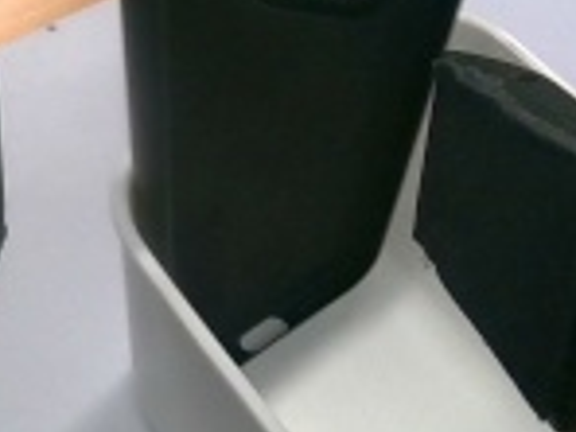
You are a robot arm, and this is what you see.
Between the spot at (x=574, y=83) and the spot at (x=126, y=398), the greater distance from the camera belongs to the spot at (x=574, y=83).
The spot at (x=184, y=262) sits 7.1 inches from the camera.
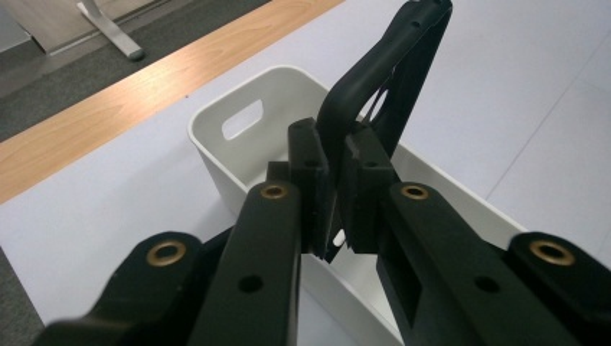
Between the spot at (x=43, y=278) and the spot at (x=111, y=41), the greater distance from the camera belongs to the spot at (x=111, y=41).
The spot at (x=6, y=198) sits 11.7 inches from the camera.
